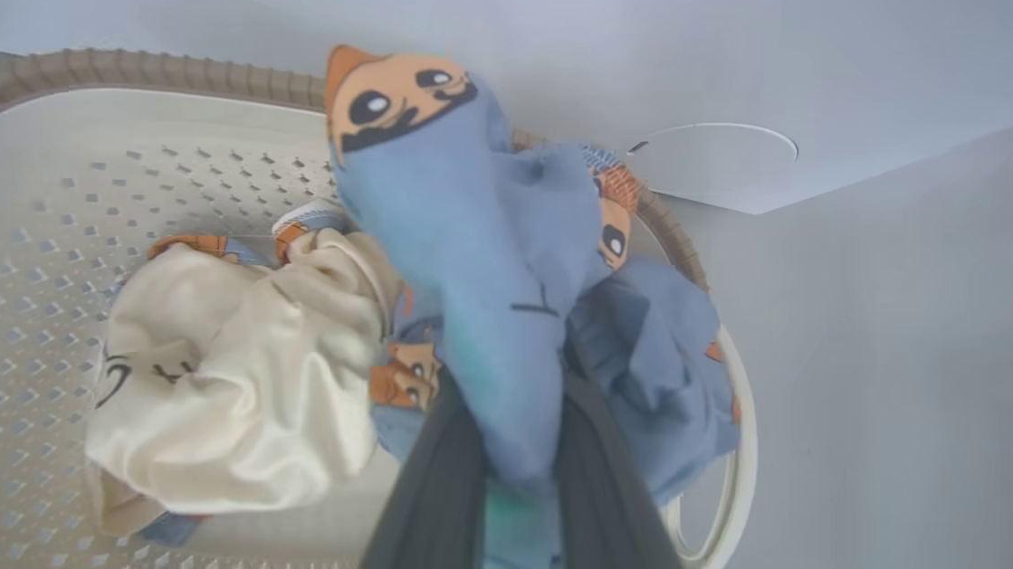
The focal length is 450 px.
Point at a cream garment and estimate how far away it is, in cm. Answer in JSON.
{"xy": [242, 389], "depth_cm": 15.5}
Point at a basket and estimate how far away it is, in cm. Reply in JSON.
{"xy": [61, 189], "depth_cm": 15.9}
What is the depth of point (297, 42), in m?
0.18
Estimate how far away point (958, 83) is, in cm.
18.5
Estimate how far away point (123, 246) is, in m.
0.19
